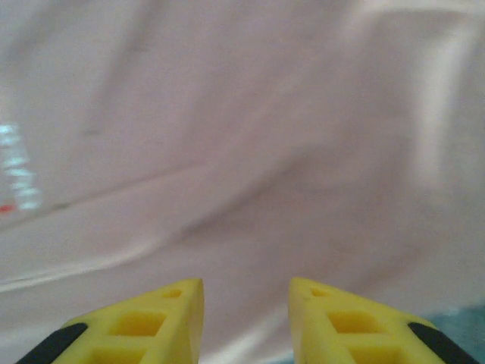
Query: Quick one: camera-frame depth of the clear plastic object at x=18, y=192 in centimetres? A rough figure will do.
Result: around 19 centimeters
